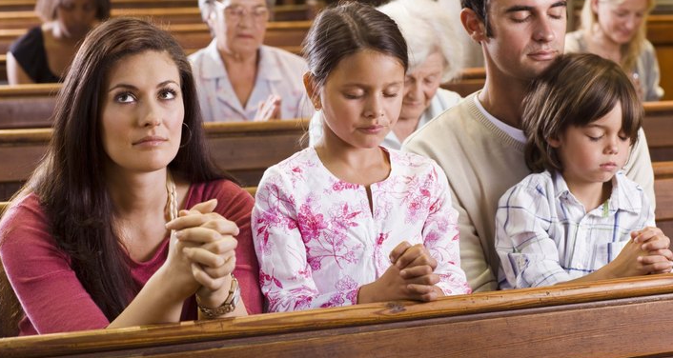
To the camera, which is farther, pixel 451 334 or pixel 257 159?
pixel 257 159

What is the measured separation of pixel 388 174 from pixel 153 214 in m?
0.52

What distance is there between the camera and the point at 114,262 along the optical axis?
2.02 meters

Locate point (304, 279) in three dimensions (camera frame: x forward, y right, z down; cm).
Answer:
(204, -7, 21)

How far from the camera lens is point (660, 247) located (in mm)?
2097

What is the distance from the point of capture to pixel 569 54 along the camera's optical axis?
253cm

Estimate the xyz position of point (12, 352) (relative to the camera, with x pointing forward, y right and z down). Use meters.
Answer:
(1.50, -0.50, 0.27)

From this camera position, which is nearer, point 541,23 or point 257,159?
point 541,23

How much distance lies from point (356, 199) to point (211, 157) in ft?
1.20

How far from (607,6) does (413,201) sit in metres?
3.41

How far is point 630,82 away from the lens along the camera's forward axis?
8.00 feet

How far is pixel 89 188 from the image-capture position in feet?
6.72

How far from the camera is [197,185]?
220 centimetres

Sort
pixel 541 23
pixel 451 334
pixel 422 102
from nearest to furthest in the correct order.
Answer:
pixel 451 334 → pixel 541 23 → pixel 422 102

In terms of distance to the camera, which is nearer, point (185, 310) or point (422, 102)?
point (185, 310)

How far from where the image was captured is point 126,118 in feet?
6.51

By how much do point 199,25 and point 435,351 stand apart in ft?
14.8

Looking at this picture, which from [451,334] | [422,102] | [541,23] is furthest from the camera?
[422,102]

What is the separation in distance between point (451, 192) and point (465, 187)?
0.04 m

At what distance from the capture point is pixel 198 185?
220 centimetres

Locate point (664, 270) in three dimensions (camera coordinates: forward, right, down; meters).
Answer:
(2.11, 0.70, 0.20)

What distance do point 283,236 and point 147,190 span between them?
316 millimetres

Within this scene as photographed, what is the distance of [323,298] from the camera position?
2022 millimetres
